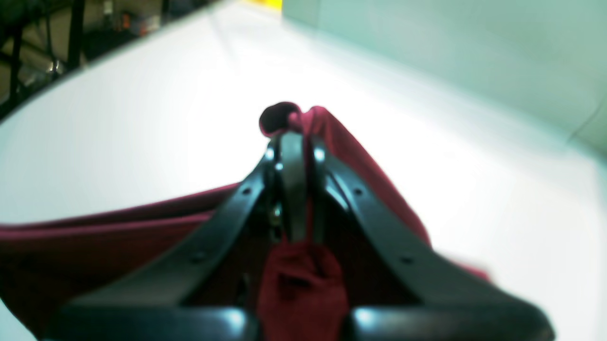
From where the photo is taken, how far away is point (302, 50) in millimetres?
581

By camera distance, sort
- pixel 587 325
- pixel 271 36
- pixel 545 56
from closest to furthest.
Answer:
1. pixel 587 325
2. pixel 545 56
3. pixel 271 36

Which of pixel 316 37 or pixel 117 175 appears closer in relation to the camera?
pixel 117 175

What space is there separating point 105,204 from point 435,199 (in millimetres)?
453

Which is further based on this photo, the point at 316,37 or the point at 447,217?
the point at 316,37

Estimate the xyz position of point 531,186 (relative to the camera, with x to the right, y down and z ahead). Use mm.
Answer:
(368, 25, 418)

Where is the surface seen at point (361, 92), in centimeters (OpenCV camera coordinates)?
(11.2, -15.4, 51.2)

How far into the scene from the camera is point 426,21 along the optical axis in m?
0.470

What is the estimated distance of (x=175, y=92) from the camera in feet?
1.524

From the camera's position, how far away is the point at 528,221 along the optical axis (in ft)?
1.240

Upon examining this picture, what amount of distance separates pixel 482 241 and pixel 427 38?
14.65 inches

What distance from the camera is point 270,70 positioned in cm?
52.5

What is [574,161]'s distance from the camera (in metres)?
0.462

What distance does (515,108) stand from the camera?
0.487 meters

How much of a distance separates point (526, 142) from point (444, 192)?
23.5 centimetres

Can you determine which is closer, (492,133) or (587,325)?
(587,325)

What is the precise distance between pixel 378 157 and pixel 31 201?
48.3 cm

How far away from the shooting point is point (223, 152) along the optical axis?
397 mm

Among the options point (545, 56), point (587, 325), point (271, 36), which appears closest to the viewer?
point (587, 325)

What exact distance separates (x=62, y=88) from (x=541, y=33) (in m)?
0.794

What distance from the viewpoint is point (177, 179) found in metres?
0.363

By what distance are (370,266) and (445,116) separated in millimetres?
517

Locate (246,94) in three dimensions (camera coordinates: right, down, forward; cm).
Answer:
(-10.5, -14.1, 47.7)
